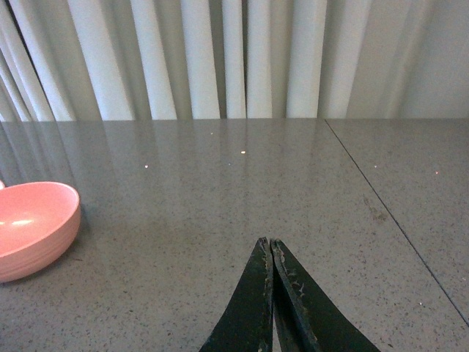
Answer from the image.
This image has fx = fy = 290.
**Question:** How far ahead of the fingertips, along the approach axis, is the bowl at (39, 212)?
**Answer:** 22.2 cm

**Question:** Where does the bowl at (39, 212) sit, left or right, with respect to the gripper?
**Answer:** left

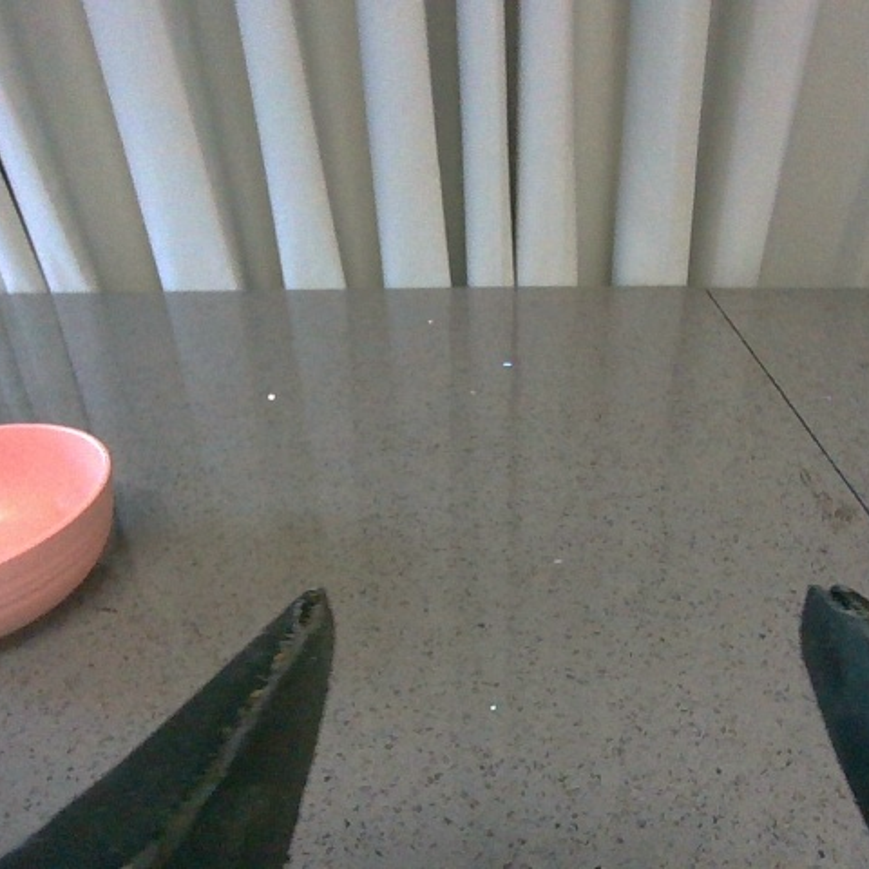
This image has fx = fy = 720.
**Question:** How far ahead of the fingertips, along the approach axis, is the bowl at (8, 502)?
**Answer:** 23.3 cm

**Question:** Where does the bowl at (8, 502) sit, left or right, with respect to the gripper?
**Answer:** left

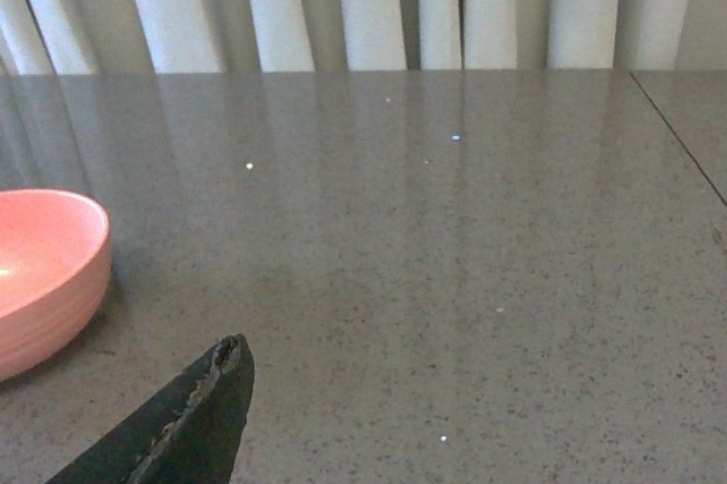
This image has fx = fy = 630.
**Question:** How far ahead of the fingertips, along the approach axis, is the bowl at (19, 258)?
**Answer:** 23.3 cm

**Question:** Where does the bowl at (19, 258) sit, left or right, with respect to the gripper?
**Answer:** left

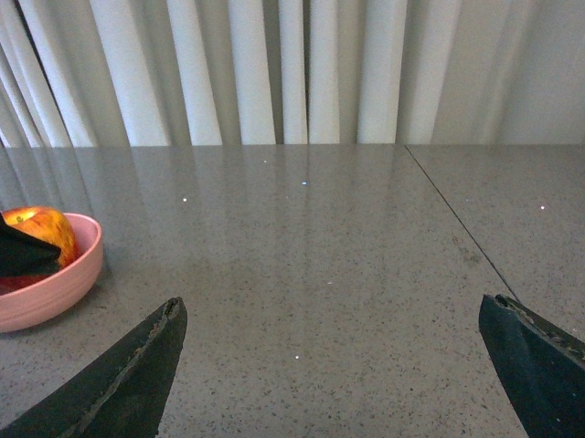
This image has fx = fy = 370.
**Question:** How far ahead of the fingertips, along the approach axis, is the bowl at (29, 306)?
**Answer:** 12.8 cm

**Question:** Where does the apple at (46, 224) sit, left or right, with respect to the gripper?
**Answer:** left

